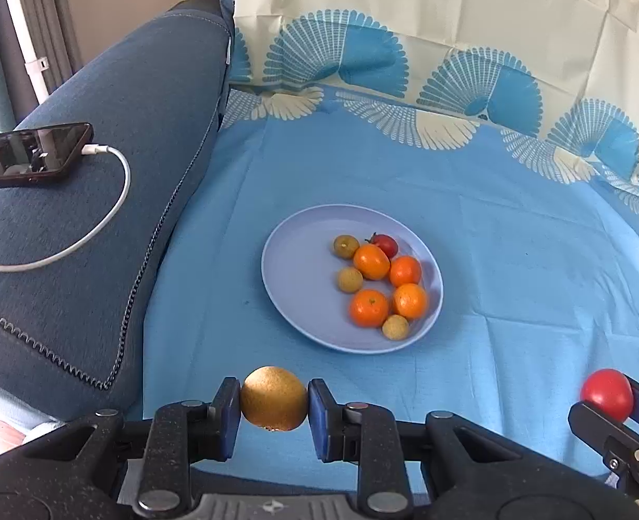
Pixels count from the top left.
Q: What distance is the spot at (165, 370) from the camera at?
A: 307 mm.
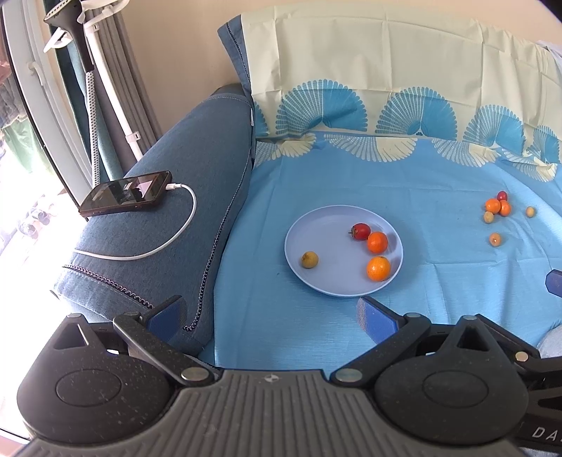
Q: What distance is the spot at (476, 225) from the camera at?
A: 427 mm.
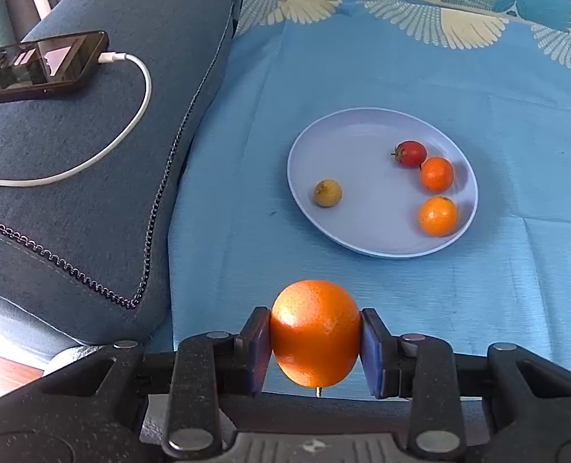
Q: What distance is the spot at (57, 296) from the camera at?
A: 244 mm.
